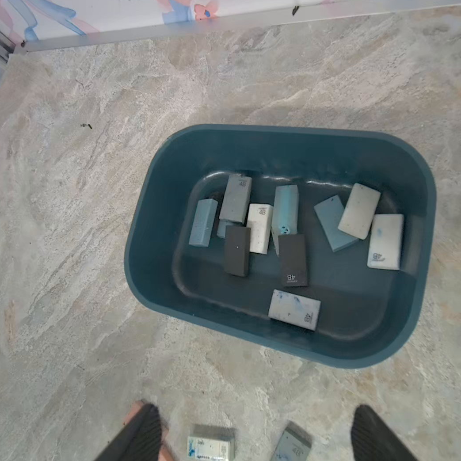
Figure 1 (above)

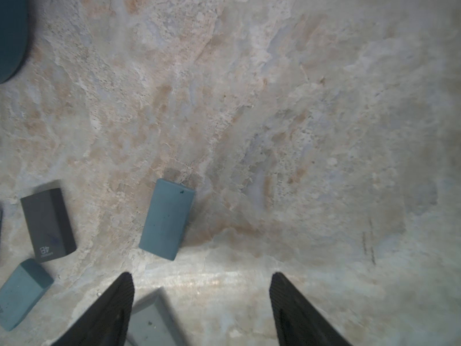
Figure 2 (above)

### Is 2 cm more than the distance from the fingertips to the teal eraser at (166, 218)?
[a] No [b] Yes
[a]

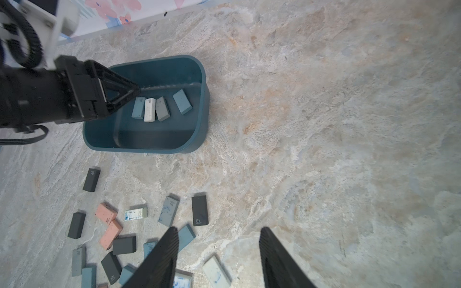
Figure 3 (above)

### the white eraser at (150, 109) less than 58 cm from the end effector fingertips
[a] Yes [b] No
[a]

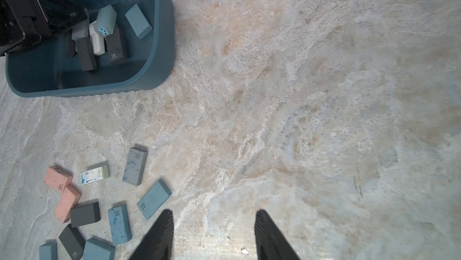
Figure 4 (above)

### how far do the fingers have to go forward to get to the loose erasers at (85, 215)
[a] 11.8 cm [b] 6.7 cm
[a]

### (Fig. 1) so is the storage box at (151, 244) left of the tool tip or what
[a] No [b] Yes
[b]

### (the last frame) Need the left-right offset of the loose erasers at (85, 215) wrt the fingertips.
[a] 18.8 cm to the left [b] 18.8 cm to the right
[a]

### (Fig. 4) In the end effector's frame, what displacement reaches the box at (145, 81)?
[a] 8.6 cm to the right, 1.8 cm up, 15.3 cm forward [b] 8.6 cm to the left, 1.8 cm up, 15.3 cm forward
[b]

